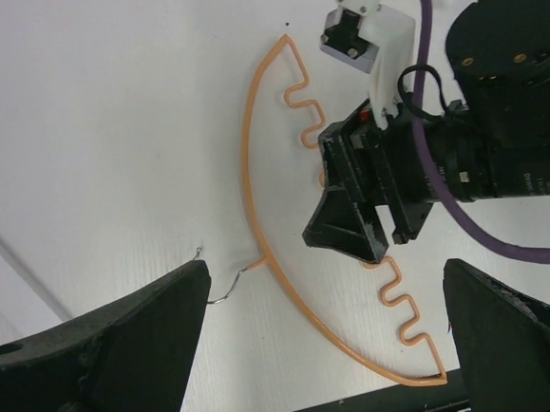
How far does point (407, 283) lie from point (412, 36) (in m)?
0.279

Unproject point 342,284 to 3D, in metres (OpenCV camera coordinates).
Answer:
(0.072, 0.083, 0.426)

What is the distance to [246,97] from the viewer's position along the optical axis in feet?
1.453

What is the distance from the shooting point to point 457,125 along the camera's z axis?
22.6cm

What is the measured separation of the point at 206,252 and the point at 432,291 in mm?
247

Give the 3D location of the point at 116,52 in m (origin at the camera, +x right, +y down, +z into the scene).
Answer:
(-0.155, -0.153, 0.435)

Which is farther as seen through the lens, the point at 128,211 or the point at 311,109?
the point at 311,109

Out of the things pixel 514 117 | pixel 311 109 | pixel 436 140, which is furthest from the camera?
pixel 311 109

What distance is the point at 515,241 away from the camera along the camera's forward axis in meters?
0.456

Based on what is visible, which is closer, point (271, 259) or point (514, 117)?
point (514, 117)

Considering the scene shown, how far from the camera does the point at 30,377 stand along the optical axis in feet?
0.215

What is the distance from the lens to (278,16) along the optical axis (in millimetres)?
460

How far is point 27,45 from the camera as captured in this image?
426 millimetres

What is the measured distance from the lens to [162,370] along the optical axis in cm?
11.1

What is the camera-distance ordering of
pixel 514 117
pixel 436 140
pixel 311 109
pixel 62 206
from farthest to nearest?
1. pixel 311 109
2. pixel 62 206
3. pixel 436 140
4. pixel 514 117

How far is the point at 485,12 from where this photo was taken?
0.166m

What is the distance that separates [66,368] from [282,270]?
1.159ft

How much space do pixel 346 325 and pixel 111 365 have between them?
36.3cm

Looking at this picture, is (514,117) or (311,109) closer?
(514,117)

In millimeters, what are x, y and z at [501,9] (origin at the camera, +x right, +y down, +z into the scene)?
(95, -83, 162)

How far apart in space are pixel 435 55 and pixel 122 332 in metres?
0.492

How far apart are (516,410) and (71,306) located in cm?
39.5

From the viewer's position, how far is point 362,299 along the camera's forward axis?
426mm
